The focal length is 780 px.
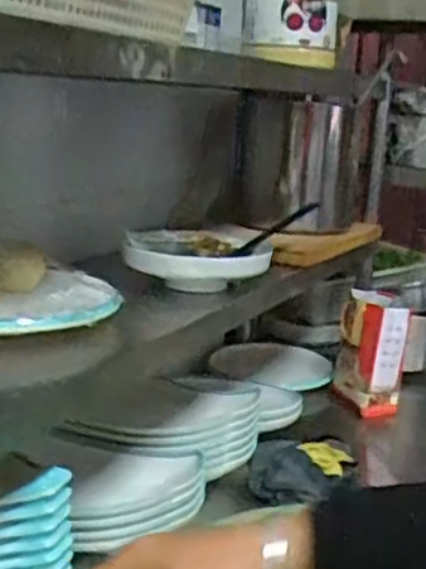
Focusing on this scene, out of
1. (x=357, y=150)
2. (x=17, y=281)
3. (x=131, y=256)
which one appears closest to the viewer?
(x=17, y=281)

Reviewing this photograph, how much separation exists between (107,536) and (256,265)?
1.203 feet

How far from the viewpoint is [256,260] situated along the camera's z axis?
3.188ft

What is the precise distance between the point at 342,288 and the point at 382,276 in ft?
0.354

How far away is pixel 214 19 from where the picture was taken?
1248 millimetres

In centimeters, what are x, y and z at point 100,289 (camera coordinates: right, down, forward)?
(-12.4, 0.5, 87.7)

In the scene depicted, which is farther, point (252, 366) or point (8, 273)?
point (252, 366)

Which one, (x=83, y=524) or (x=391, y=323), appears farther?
(x=391, y=323)

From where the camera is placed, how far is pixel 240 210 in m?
1.450

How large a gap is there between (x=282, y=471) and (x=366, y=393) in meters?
0.351

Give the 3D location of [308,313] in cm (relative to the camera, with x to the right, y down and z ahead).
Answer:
(20.3, 6.1, 164.5)

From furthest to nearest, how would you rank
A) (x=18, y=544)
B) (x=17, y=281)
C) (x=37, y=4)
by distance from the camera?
(x=17, y=281)
(x=18, y=544)
(x=37, y=4)

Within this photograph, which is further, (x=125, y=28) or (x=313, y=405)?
(x=313, y=405)

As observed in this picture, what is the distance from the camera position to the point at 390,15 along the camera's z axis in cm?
147.9

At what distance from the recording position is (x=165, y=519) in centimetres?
95.2

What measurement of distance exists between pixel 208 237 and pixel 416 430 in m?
0.558

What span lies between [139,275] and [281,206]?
53.6 centimetres

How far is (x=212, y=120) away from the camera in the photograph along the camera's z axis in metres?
1.297

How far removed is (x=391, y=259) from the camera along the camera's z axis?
1689 mm

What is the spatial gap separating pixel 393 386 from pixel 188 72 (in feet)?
2.592

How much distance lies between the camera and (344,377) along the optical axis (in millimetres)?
1450

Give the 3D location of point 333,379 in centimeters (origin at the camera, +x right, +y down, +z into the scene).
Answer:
(23.0, 18.0, 147.6)

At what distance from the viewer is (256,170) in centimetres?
139.2
